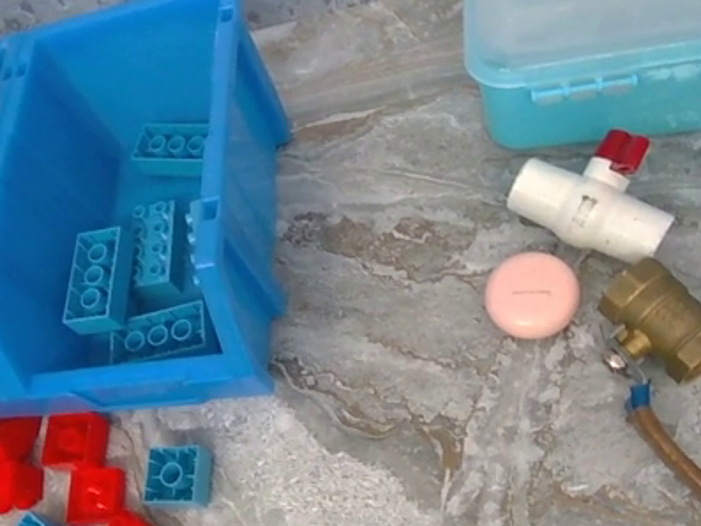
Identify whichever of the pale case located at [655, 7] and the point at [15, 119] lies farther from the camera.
The point at [15, 119]

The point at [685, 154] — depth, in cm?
42 cm

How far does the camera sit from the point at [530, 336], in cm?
38 cm

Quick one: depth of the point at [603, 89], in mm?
376 mm

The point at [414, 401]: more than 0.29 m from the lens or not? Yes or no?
Yes

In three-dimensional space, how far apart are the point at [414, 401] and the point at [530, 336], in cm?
7 cm

